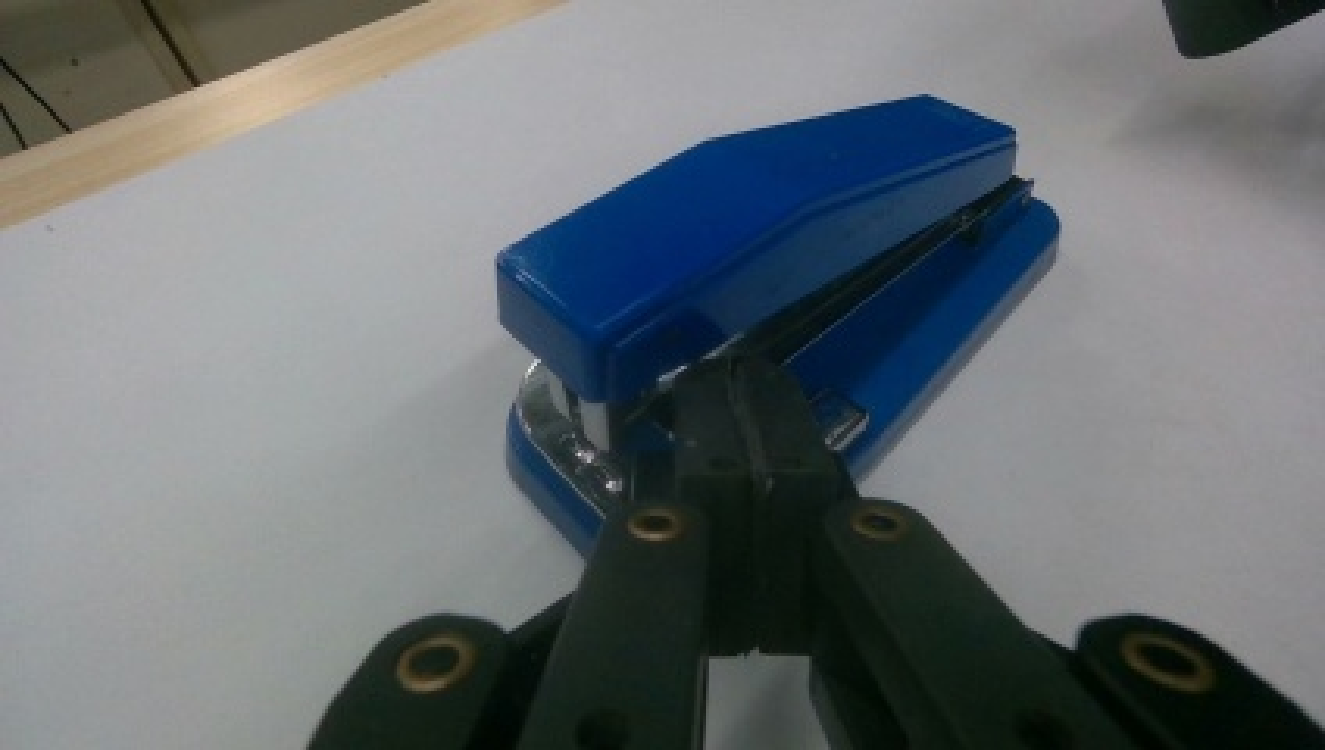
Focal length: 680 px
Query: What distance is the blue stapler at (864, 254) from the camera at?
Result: 0.117m
